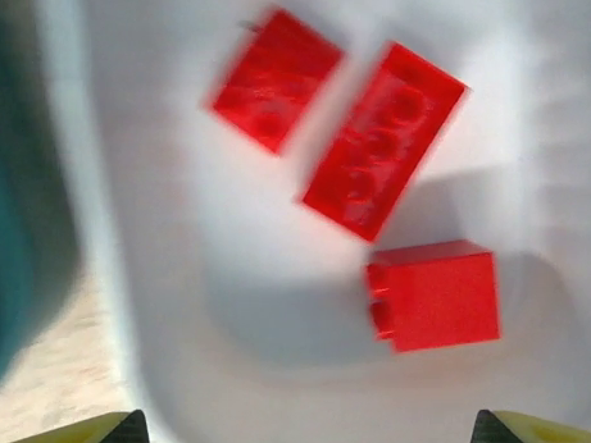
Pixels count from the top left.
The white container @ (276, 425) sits 7 in from the camera.
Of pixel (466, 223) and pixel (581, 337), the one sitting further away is pixel (466, 223).
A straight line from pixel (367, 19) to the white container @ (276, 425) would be 6 in long.
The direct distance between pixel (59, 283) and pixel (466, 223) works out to 6 in.
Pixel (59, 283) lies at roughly 7 in from the camera.
